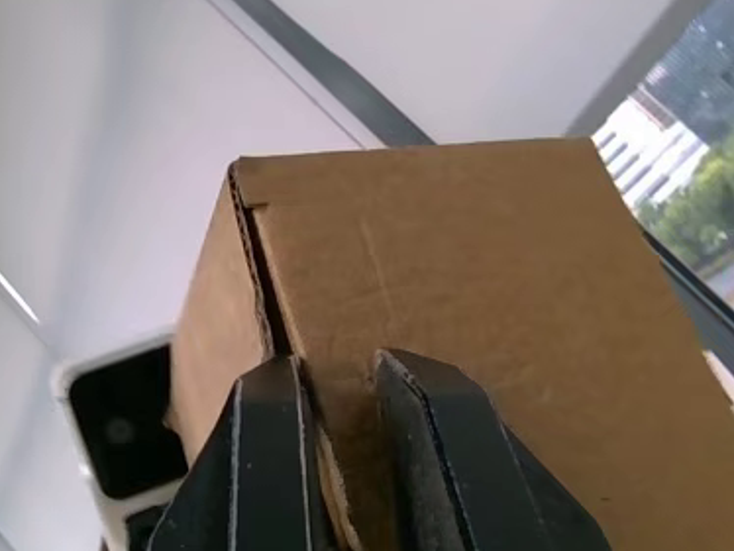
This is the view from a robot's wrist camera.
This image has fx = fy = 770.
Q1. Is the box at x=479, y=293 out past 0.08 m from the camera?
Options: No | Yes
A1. Yes

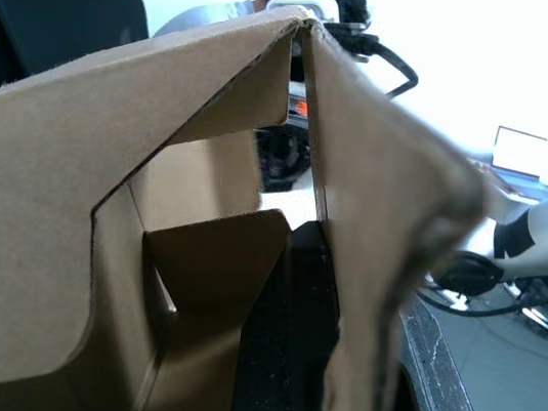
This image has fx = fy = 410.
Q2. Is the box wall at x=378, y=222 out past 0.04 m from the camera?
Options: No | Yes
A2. Yes

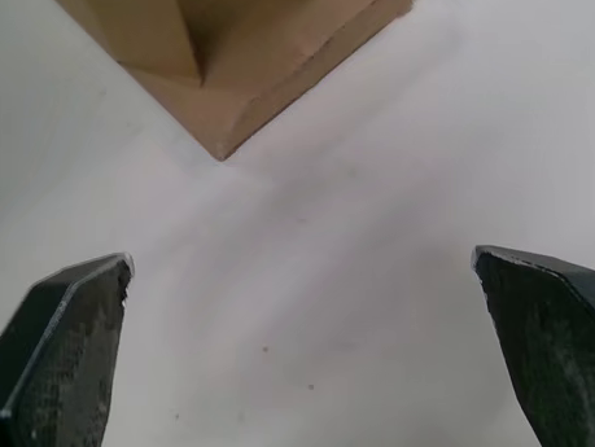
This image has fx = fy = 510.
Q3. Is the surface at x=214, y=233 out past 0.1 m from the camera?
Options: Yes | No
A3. Yes

